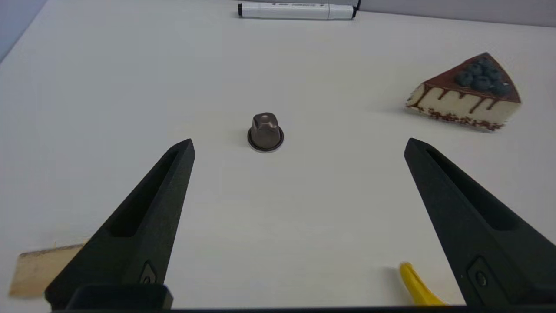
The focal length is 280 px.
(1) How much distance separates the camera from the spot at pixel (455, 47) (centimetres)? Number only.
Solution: 35.9
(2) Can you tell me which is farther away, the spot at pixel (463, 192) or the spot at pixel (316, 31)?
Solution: spot at pixel (316, 31)
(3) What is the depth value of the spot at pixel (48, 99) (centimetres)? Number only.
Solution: 27.8
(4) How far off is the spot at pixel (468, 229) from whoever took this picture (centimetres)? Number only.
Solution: 8.0
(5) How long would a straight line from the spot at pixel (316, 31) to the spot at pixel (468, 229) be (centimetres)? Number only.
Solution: 33.1
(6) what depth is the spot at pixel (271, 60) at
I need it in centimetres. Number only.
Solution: 32.5
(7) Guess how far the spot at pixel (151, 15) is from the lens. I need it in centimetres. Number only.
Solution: 35.1
